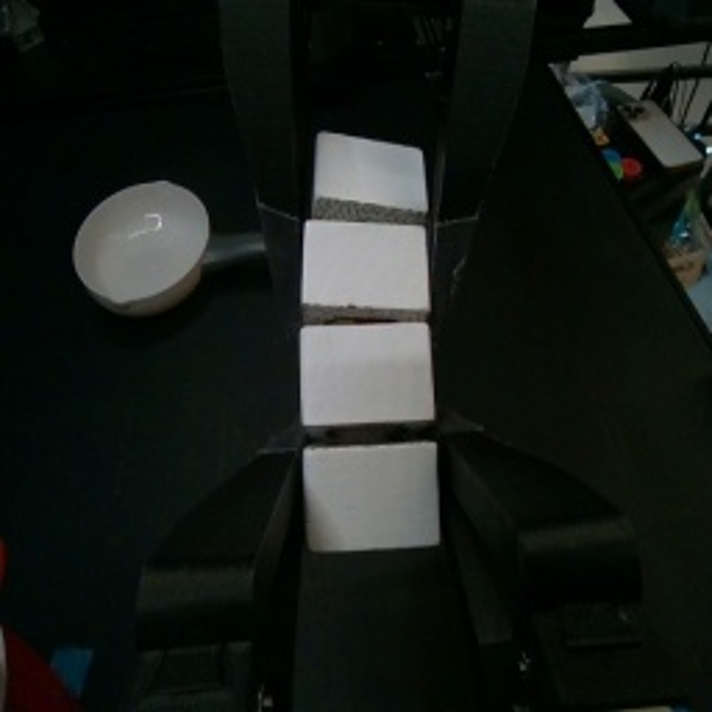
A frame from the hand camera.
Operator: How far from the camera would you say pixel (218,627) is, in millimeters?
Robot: Roughly 69 millimeters from the viewpoint.
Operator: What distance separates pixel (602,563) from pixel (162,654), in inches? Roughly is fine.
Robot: Estimated: 3 inches.
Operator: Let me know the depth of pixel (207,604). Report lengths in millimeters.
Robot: 69 millimeters, roughly.
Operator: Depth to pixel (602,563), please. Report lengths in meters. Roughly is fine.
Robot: About 0.07 meters.
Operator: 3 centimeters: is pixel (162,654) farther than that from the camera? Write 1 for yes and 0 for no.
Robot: 1
